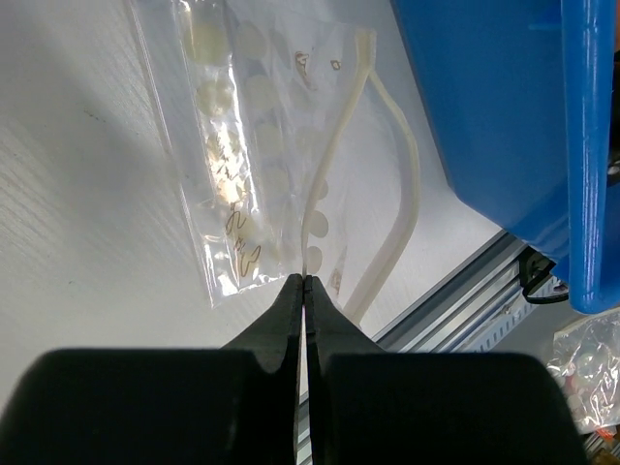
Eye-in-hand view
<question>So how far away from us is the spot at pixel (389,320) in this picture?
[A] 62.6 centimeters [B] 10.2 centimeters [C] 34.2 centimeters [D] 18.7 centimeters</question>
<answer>C</answer>
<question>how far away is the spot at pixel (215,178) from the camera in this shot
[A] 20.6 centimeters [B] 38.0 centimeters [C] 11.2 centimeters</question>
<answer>A</answer>
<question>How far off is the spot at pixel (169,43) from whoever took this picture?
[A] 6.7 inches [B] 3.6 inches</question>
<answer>A</answer>
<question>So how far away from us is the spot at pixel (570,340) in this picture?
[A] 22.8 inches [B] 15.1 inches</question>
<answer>A</answer>
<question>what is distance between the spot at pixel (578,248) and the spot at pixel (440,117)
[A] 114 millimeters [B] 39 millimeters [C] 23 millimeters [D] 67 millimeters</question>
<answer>A</answer>
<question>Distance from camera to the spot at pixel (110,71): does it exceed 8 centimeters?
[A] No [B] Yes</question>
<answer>B</answer>
